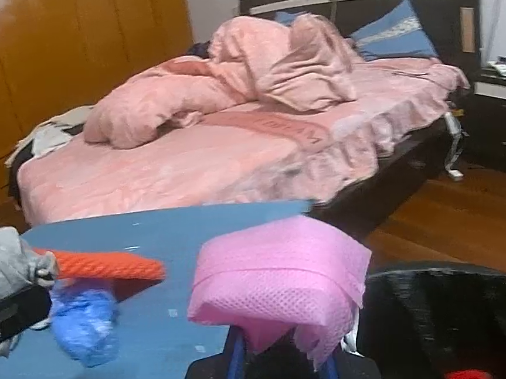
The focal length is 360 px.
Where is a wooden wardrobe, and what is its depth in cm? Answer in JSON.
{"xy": [51, 4], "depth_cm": 212.9}
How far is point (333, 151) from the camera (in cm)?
100.8
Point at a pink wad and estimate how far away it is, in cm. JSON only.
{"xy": [295, 272], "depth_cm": 9.6}
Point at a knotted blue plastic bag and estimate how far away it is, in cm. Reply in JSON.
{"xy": [83, 308], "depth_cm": 31.5}
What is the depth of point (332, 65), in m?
1.11
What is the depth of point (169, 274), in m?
0.41
